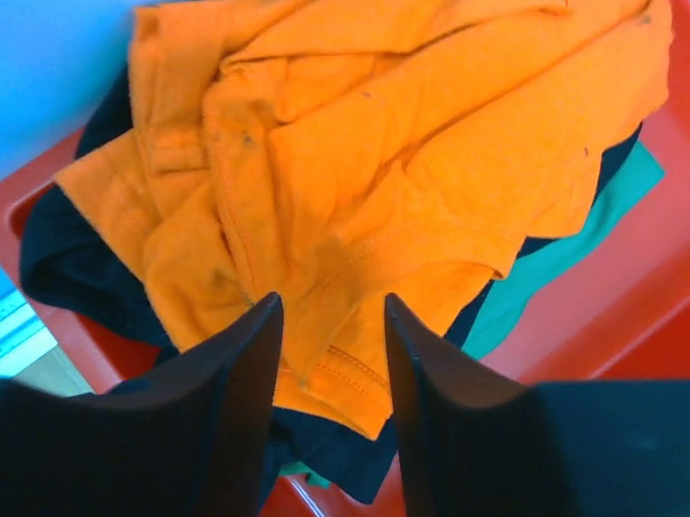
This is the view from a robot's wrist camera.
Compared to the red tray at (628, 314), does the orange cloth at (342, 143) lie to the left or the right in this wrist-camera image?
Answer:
left
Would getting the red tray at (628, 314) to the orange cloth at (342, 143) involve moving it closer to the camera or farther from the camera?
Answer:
closer
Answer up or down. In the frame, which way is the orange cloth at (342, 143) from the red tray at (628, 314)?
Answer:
up
